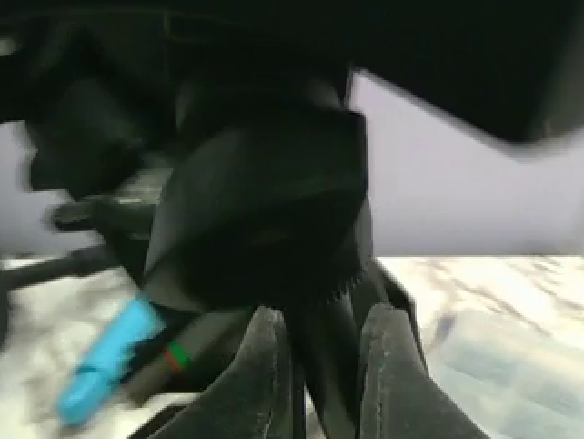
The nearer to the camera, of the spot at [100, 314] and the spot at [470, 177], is the spot at [100, 314].
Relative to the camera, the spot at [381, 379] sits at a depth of 9.9 cm.
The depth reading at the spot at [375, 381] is 9.8 cm.
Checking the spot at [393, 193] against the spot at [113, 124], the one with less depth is the spot at [113, 124].
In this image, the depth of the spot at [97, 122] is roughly 24.5 cm.
